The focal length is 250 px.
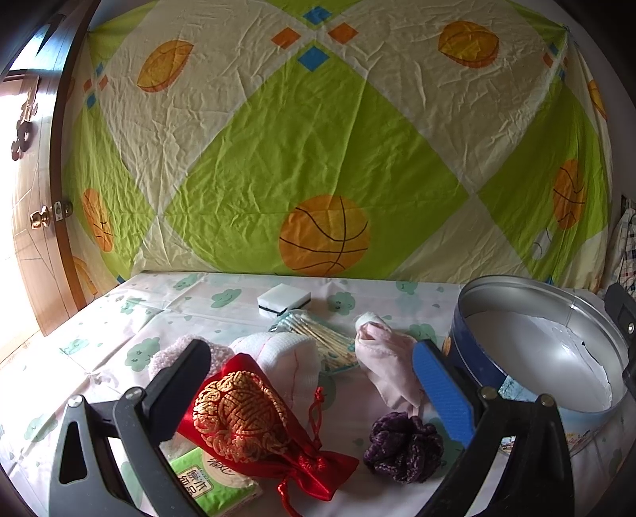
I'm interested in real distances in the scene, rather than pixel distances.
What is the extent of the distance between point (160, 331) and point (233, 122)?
0.33 m

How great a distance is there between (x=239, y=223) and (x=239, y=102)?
205 mm

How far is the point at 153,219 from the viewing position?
15.91 inches

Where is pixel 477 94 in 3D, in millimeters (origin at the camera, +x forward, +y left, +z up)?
(242, -271, 288)

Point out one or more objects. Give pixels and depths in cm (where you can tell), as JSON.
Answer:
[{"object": "basketball-print sheet", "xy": [318, 158], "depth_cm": 32.8}, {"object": "green tissue pack", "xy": [207, 481]}, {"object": "pale pink cloth", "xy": [388, 366], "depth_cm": 17.8}, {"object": "white sponge block", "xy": [283, 298], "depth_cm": 32.5}, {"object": "round blue tin", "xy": [533, 346]}, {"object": "wooden door", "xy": [36, 198]}]

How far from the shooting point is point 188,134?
32.9 cm

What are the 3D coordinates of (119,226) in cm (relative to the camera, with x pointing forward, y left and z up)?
(41.8, 43.2, 10.2)

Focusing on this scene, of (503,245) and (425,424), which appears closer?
(425,424)

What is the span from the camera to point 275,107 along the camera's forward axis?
0.30m

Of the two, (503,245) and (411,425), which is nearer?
(411,425)

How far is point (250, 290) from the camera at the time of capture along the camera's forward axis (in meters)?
0.41

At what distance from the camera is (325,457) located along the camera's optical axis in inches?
4.68

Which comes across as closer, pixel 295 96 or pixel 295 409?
pixel 295 409

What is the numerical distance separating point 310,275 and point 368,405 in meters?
0.27

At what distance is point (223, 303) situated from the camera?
1.196 ft

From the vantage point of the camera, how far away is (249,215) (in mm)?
382

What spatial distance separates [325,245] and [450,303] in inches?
8.88

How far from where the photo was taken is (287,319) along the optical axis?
0.27 m
